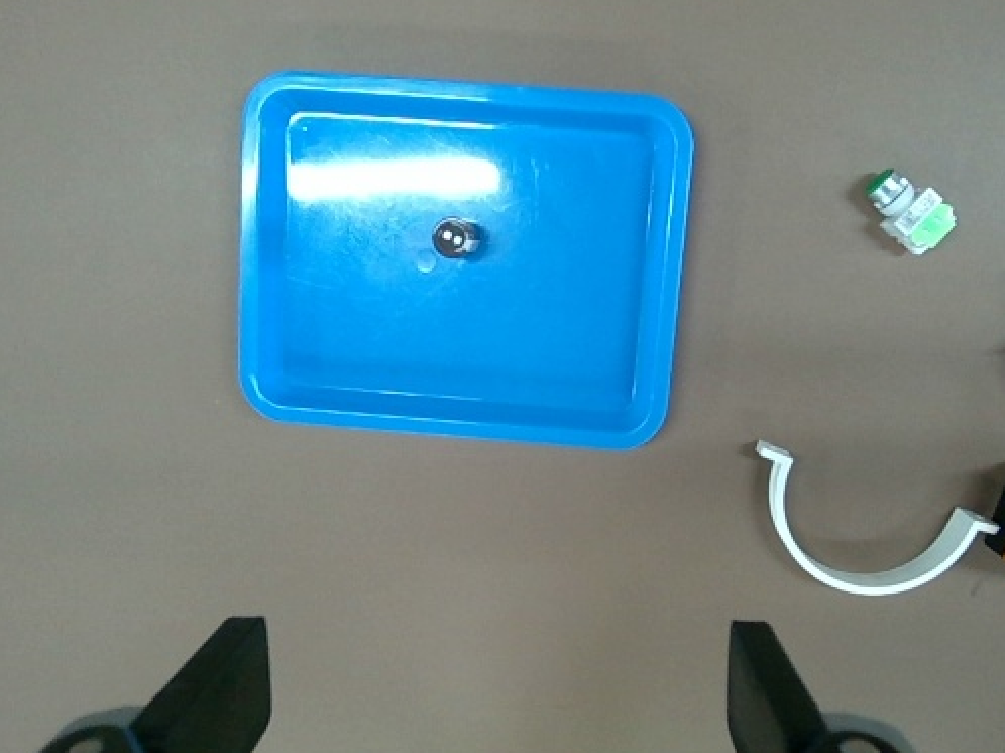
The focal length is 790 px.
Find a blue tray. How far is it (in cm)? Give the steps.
Pixel: (281, 281)
Opposite edges: (240, 244), (683, 276)
Size in the image = sqrt((683 - 240)^2 + (276 - 244)^2) = 444 px
Physical size ≈ 33.5 cm
Distance from the camera = focal length * physical size / size in the image = 790 * 33.5 / 444 = 59.6 cm
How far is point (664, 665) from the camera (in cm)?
66.7
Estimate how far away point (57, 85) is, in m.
0.605
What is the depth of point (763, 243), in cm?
60.7
